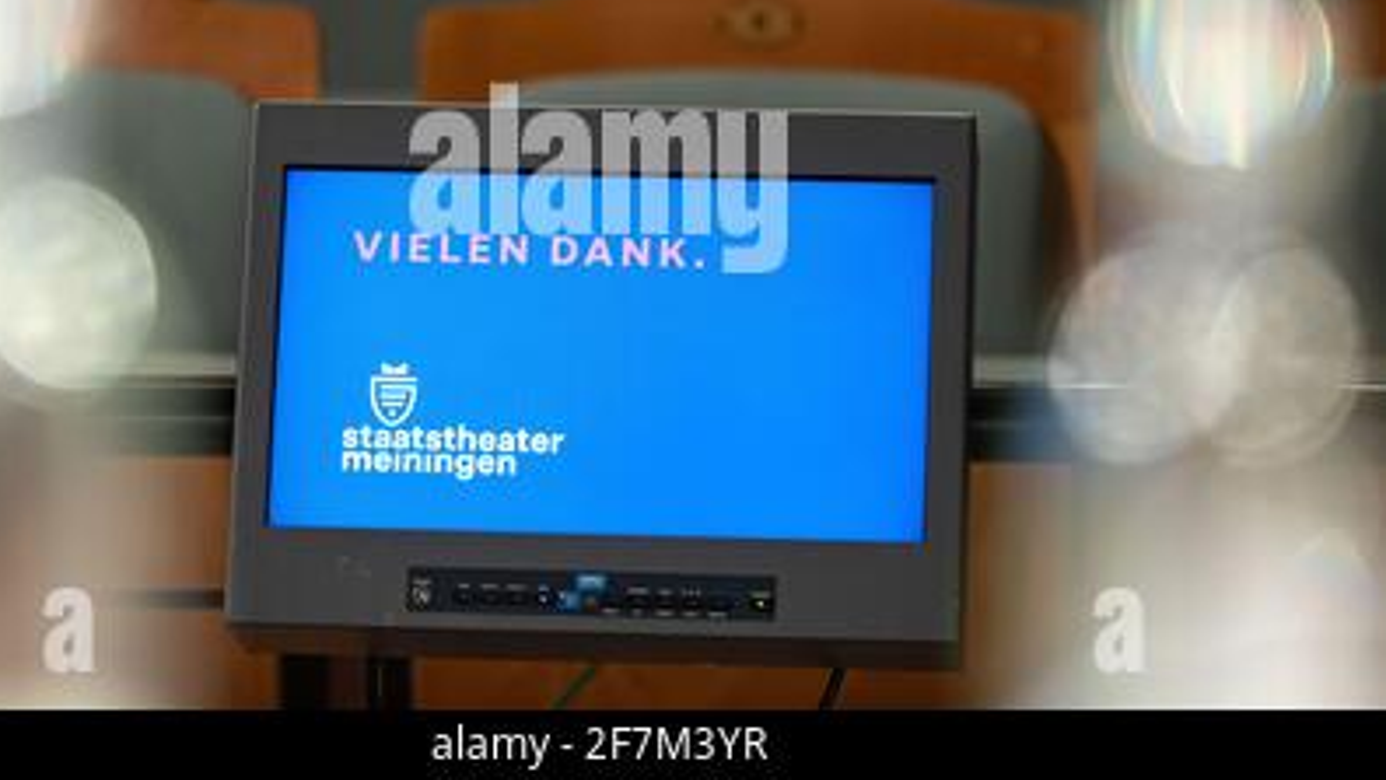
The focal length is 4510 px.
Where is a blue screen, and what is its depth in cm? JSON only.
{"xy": [600, 372], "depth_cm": 247.3}
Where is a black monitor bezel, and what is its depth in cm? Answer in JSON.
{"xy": [810, 575], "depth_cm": 244.1}
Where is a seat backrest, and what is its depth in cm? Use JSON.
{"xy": [789, 40], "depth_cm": 375.5}
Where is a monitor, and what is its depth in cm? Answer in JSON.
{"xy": [600, 386], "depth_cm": 247.1}
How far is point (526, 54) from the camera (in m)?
3.788
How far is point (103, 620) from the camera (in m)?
2.623
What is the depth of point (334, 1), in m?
4.514
